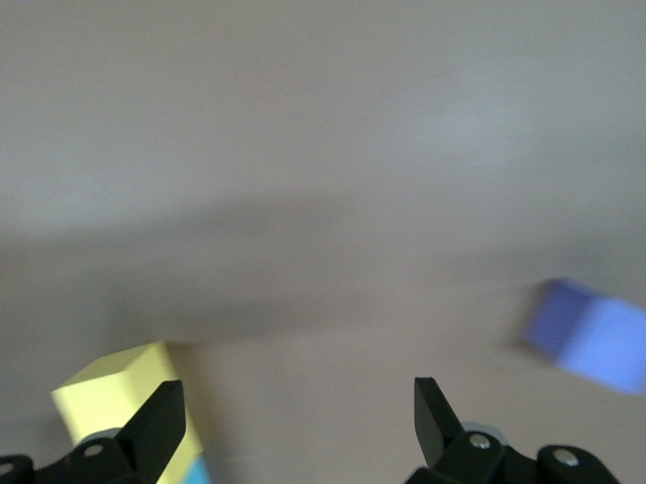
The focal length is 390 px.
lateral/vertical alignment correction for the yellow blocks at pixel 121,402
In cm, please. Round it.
left by 15 and down by 8

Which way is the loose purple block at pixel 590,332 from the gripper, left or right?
right

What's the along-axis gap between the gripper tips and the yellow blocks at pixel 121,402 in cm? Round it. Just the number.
14

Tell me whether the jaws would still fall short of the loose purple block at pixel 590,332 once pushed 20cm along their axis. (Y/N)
N

